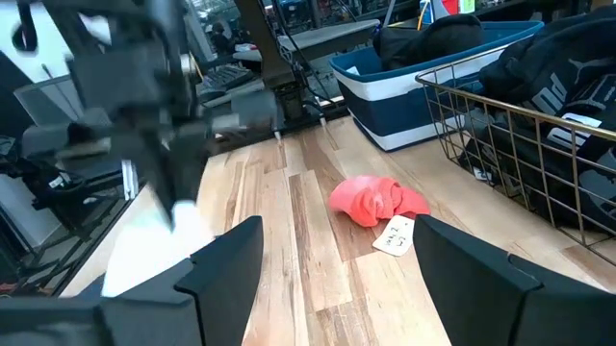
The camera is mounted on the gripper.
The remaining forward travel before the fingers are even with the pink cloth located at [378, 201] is 21.3 centimeters.
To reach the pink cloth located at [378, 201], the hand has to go right.
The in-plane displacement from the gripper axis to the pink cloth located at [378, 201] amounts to 6.0 centimeters to the right and 9.2 centimeters down.
